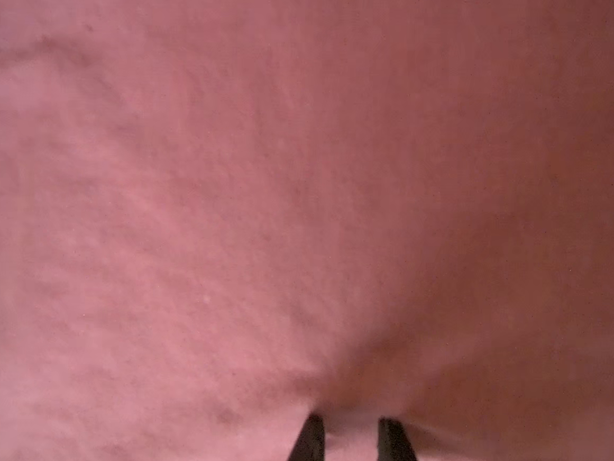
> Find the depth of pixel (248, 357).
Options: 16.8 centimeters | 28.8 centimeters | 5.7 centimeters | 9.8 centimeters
9.8 centimeters
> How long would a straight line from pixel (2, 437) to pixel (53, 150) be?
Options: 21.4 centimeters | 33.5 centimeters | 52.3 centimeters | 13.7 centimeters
13.7 centimeters
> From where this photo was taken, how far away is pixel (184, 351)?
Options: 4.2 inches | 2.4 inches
4.2 inches
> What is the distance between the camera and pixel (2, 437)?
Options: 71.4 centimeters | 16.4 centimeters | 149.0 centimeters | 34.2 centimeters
16.4 centimeters
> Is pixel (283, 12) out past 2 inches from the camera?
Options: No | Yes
Yes
